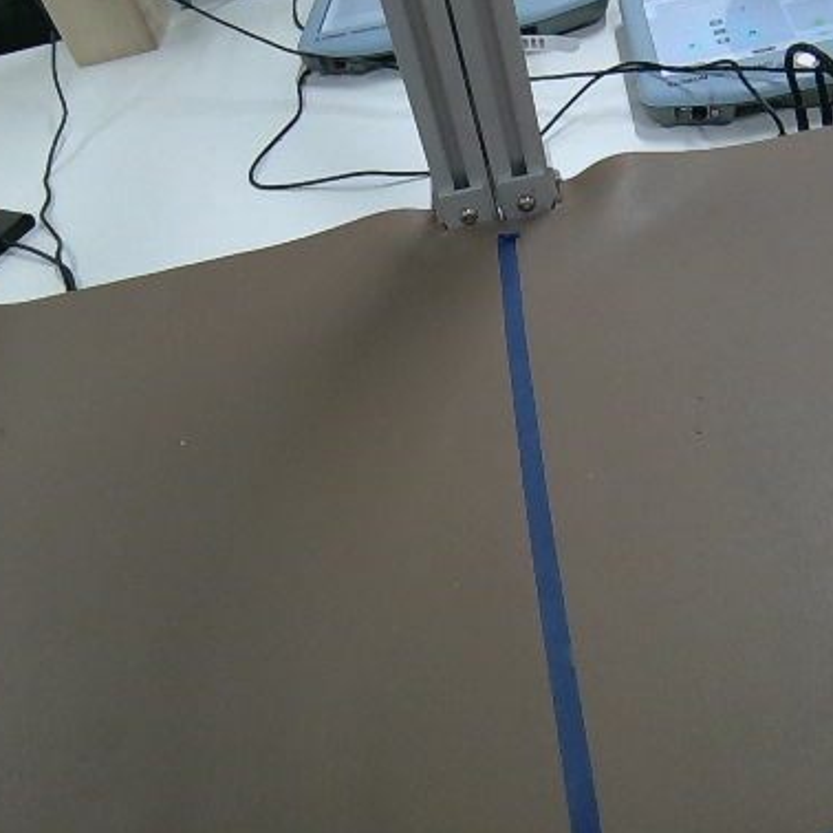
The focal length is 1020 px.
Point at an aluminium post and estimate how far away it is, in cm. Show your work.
Position in the image: (470, 89)
Edges: (409, 99), (527, 70)
Apparent size = √((527 - 409)² + (99 - 70)²) = 122 px
Actual size ≈ 6.1 cm
Distance = focal length · actual size / apparent size = 1020 · 6.1 / 122 = 51.0 cm
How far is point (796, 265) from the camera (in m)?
0.498
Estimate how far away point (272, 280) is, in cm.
57.8
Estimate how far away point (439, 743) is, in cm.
36.7
